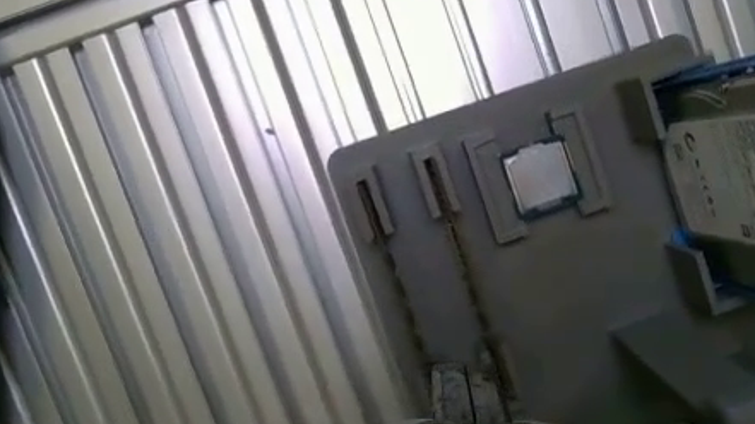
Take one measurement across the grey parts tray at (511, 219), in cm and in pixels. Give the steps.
Real span ≈ 16.3 cm
Edges: (401, 361), (695, 263)
Span in the image = √((695 − 401)² + (361 − 263)²) = 310 px
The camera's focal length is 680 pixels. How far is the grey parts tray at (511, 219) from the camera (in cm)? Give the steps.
Depth = focal length × real span ÷ span in the image = 680 × 16.3 ÷ 310 = 35.8 cm
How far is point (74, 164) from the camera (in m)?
0.364
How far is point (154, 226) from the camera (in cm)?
36.9
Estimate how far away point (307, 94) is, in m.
0.365
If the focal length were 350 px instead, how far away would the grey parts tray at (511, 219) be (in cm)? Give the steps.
Depth = focal length × real span ÷ span in the image = 350 × 16.3 ÷ 310 = 18.4 cm
